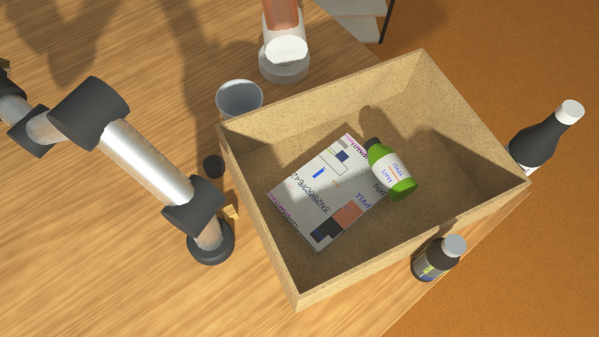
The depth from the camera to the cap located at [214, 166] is 71.8 centimetres.
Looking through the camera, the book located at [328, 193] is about 70.5 centimetres away.
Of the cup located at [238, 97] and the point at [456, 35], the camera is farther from the point at [456, 35].
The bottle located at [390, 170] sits 67.6 centimetres from the camera.
